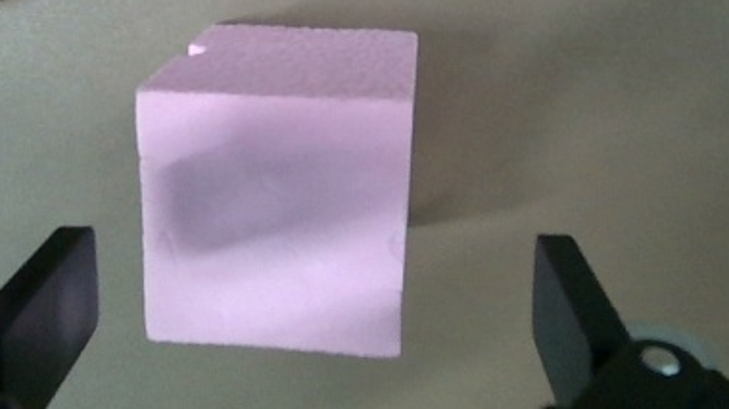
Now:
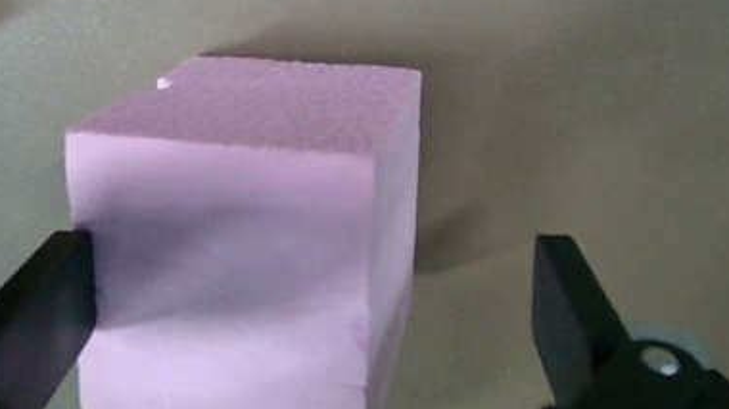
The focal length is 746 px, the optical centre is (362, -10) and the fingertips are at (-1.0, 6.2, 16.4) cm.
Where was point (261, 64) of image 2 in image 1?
[275, 30]
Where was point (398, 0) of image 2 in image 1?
out of view
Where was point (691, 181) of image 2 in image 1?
[684, 148]
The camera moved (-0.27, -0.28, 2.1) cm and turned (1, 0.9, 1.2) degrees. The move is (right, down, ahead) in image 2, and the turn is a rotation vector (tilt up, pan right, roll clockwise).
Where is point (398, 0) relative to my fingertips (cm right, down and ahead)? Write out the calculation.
Match in image 1: out of view, so can't triangulate
Depth by eye ~ 18.8 cm
Right of the camera = (x - centre x) * depth / focal length = (398 - 362) * 18.8 / 746 = 0.9 cm
Down from the camera = (y - centre y) * depth / focal length = (0 - (-10)) * 18.8 / 746 = 0.3 cm
Offset = (right, down, depth) - fingertips = (0.9, 0.3, 18.8) - (-1.0, 6.2, 16.4) = (1.9, -5.9, 2.4) cm
If I closed now, would that point be between the fingertips? no
